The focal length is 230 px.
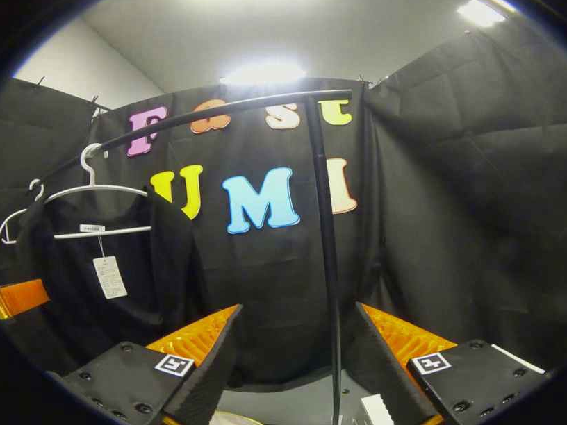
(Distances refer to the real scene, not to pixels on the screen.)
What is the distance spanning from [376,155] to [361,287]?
2.413 feet

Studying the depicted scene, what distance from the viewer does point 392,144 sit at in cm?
90.2

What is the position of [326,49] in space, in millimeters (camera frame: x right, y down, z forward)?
(476, -2256, 1979)

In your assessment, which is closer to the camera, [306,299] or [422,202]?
[422,202]

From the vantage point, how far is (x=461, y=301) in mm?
542

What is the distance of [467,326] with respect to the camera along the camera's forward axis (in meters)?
0.487

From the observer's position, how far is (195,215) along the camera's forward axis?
101.1 centimetres

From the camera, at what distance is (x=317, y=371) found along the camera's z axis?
1009mm

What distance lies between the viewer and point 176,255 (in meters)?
0.374

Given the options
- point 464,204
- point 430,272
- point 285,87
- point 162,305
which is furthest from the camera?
point 285,87

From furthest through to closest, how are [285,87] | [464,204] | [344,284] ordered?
[285,87] > [344,284] > [464,204]

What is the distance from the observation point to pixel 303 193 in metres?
1.012

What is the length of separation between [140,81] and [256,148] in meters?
2.689

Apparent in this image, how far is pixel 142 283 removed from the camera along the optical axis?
352mm

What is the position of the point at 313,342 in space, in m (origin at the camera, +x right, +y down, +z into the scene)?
(0.140, 0.765, 0.963)

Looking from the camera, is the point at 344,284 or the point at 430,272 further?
the point at 344,284

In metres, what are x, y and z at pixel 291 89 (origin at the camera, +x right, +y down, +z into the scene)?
(0.034, -0.840, 1.149)

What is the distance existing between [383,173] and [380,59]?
2.475 metres

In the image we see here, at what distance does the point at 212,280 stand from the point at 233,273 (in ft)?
0.374

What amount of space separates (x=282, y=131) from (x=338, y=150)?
0.300 meters

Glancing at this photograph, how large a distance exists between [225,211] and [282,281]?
0.453 meters

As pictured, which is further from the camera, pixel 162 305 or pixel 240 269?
pixel 240 269

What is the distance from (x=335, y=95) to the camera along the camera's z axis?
247 millimetres
